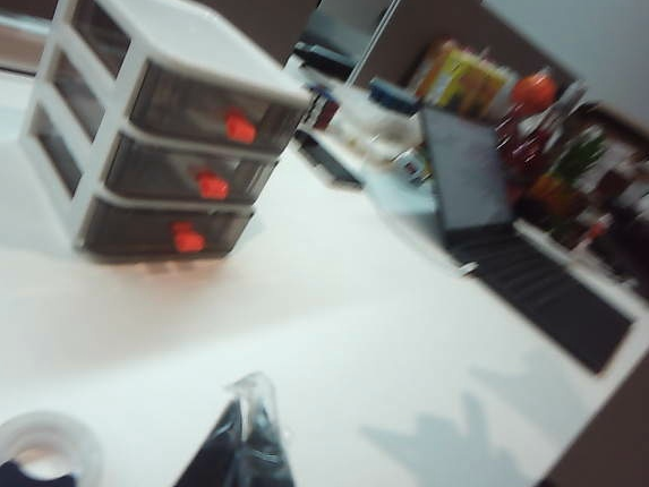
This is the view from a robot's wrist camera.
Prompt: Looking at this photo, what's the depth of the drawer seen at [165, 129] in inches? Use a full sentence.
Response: In this image, the depth of the drawer seen at [165, 129] is roughly 12.9 inches.

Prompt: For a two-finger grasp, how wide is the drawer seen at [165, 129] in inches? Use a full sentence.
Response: To grasp the drawer seen at [165, 129], the gripper must open about 1.5 inches.

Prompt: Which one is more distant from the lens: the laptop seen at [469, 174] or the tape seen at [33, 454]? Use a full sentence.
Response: Of the laptop seen at [469, 174] and the tape seen at [33, 454], the camera is farther from the laptop.

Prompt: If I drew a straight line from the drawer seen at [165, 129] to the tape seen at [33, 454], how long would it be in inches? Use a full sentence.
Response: Between the drawer seen at [165, 129] and the tape seen at [33, 454], the distance is 7.5 inches.

